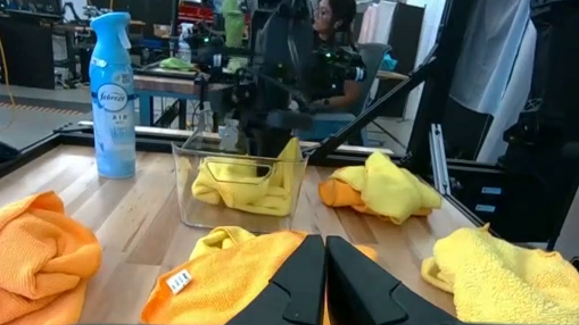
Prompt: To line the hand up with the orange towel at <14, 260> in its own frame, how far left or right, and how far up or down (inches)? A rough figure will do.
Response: Move the gripper 9 inches left and 4 inches down.

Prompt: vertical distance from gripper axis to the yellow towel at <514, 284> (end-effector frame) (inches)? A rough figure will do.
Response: Offset is 5 inches down.

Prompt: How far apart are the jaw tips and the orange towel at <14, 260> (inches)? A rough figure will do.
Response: Roughly 12 inches.

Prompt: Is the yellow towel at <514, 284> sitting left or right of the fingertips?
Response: Right!

